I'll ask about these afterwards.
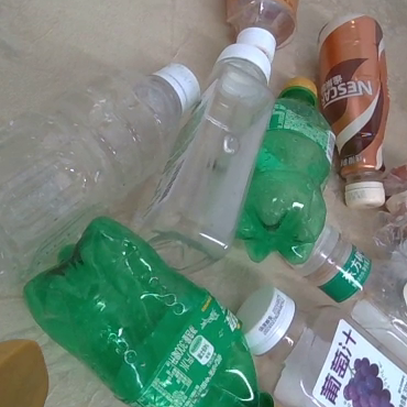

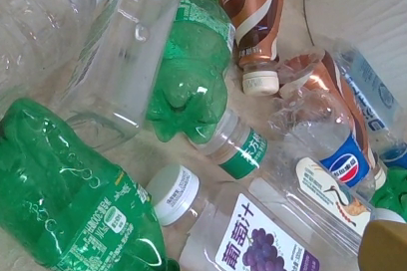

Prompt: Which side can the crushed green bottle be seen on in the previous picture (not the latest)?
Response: right

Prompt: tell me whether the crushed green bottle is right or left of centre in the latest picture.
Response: left

